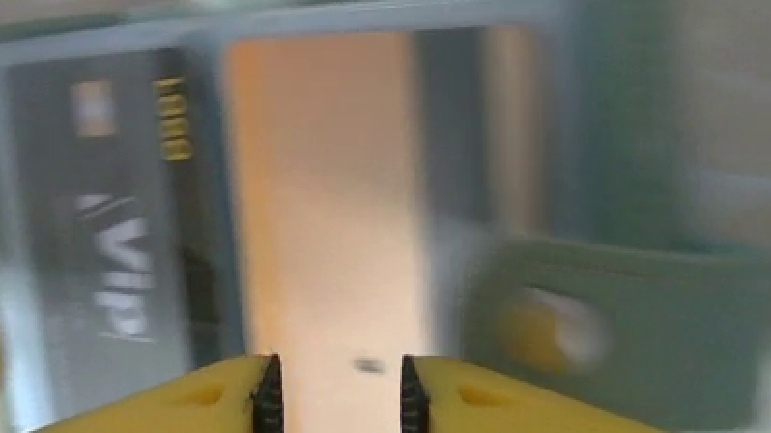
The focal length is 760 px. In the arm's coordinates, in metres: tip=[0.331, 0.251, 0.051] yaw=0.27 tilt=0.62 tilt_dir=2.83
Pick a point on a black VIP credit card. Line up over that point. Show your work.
Black VIP credit card: at (109, 174)
Spot straight below the gripper: (447, 304)
Offset right in the image: about -0.073 m
Offset up in the image: about 0.014 m
Image right, in the arm's axes = (cos(yaw), sin(yaw)) = (cos(0.27), sin(0.27)) = (0.964, 0.267)
Image up, in the arm's axes = (-sin(yaw), cos(yaw)) = (-0.267, 0.964)
Move = offset right * image right + offset up * image up = -0.073 * (0.964, 0.267) + 0.014 * (-0.267, 0.964) = (-0.074, -0.006) m
Goal = tip + move = (0.331, 0.251) + (-0.074, -0.006) = (0.257, 0.245) m
Distance to move = sqrt((-0.074)^2 + (-0.006)^2) = 0.074 m
Lined up already (within 0.02 m)? 0.074 >= 0.02, so no
